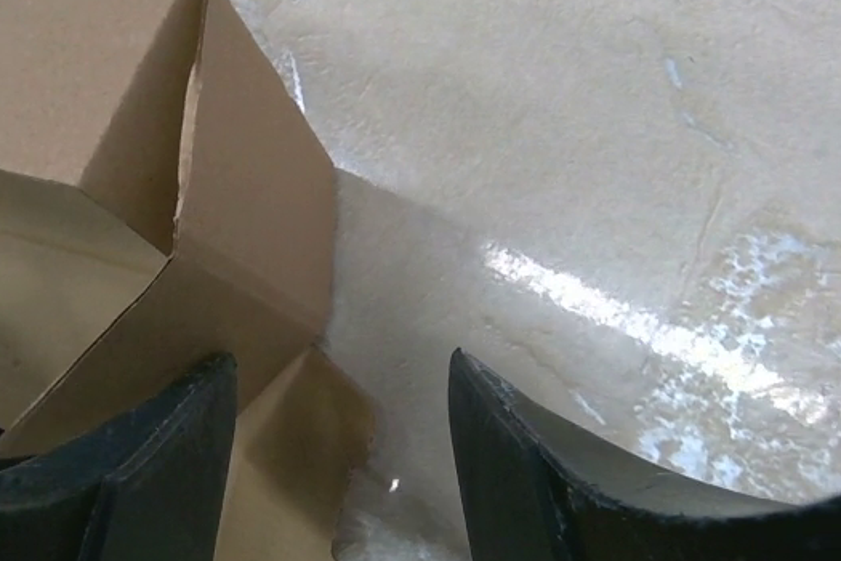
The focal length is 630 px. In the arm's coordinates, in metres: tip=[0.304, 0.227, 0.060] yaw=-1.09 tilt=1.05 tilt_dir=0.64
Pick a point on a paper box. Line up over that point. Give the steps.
Paper box: at (136, 159)
Where the gripper would land: (380, 370)
Error right in the image ~ -0.022 m
Error up in the image ~ 0.034 m
Image right, in the arm's axes = (cos(yaw), sin(yaw)) = (cos(-1.09), sin(-1.09)) = (0.462, -0.887)
Image up, in the arm's axes = (-sin(yaw), cos(yaw)) = (0.887, 0.462)
Move = error right * image right + error up * image up = -0.022 * (0.462, -0.887) + 0.034 * (0.887, 0.462) = (0.020, 0.035) m
Target = tip + move = (0.304, 0.227) + (0.020, 0.035) = (0.324, 0.262) m
Distance to move = sqrt(0.020**2 + 0.035**2) = 0.040 m
Lined up to begin with (within 0.02 m)? 0.040 >= 0.02, so no
